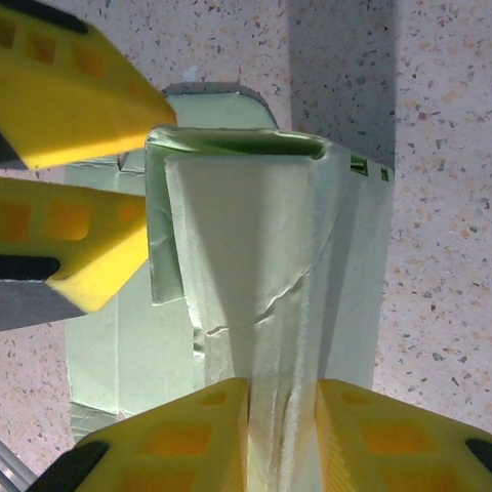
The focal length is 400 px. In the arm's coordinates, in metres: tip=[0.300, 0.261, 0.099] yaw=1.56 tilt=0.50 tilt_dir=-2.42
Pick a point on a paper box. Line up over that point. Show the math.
Paper box: pixel (256, 267)
Going straight down, the gripper lands at: (284, 399)
Error right in the picture ≈ -0.004 m
Error up in the picture ≈ 0.031 m
Picture right, in the arm's axes = (cos(yaw), sin(yaw)) = (cos(1.56), sin(1.56)) = (0.011, 1.000)
Picture up, in the arm's axes = (-sin(yaw), cos(yaw)) = (-1.000, 0.011)
Move = error right · picture right + error up · picture up = -0.004 · (0.011, 1.000) + 0.031 · (-1.000, 0.011) = (-0.031, -0.004) m
New position = tip + move = (0.300, 0.261) + (-0.031, -0.004) = (0.269, 0.257) m
Distance to move = √((-0.031)² + (-0.004)²) = 0.031 m
Lined up before the move (within 0.02 m)? 0.031 ≥ 0.02, so no
